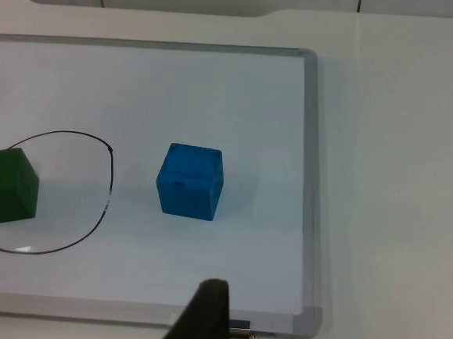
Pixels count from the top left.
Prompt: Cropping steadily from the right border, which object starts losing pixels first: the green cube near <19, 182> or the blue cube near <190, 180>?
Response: the blue cube

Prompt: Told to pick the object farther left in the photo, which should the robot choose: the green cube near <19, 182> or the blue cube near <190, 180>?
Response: the green cube

